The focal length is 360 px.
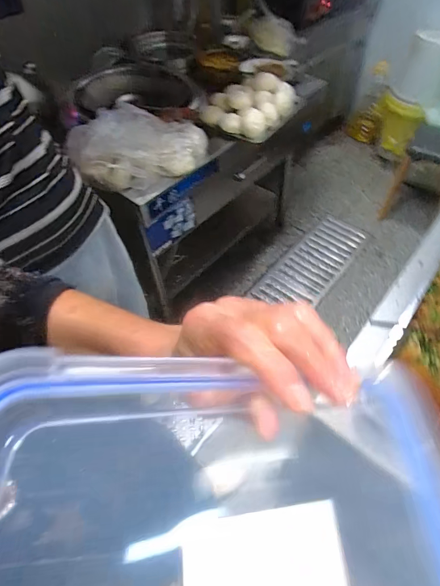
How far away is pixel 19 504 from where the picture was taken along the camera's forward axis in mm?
207

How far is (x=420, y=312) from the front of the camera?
2.207 feet

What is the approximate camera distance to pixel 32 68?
1.081 meters

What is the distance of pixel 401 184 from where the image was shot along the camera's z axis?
6.354 feet

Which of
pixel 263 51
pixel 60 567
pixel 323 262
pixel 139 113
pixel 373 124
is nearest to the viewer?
pixel 60 567

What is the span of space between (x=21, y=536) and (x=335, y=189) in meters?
2.174

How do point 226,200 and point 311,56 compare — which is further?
point 311,56

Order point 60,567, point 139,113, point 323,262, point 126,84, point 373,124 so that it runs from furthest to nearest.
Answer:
point 373,124, point 323,262, point 126,84, point 139,113, point 60,567

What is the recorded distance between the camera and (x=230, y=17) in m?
1.616

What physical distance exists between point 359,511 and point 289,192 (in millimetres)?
1635

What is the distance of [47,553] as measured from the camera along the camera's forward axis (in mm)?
214

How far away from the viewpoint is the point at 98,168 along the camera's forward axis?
0.889m

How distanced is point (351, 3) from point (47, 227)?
1.814m

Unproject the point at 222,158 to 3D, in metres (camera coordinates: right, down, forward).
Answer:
(0.010, -0.404, 1.061)

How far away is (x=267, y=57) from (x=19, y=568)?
1587mm

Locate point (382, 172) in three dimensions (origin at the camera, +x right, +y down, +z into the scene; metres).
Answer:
(0.949, -0.704, 2.006)

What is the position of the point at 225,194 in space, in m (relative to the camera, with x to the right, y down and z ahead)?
(0.022, -0.357, 1.279)

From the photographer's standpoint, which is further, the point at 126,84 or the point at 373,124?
the point at 373,124

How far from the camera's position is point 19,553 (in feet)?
0.668

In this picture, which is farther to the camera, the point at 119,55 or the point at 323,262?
the point at 323,262

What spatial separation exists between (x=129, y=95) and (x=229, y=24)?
31.30 inches

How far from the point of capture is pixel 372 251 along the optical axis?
6.076 ft

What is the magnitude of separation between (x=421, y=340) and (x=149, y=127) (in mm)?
779
